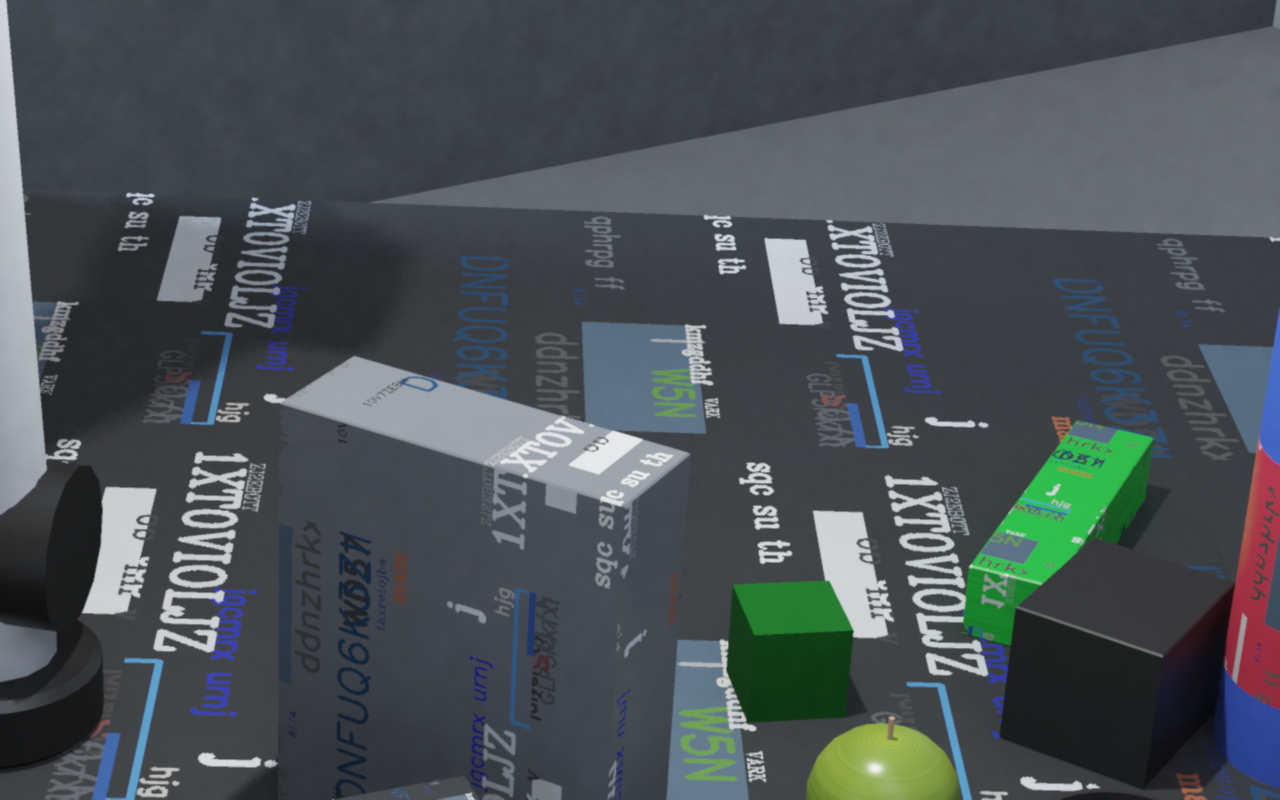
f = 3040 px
how far between the block at (789, 651) and the box at (1116, 661)
In meters, please. Number only.
0.15
Along the optical axis, what's the offset from the block at (789, 651) to the surface at (171, 55) (meters)? Number only.
2.32
What distance separates the box at (1116, 661) from the camera (meters)? Number only.
1.37
which of the surface at (414, 326) and the surface at (613, 637) does the camera see from farther away
surface at (414, 326)
Is the surface at (1243, 545) more remote from the camera than the surface at (386, 88)? (Y/N)
N.
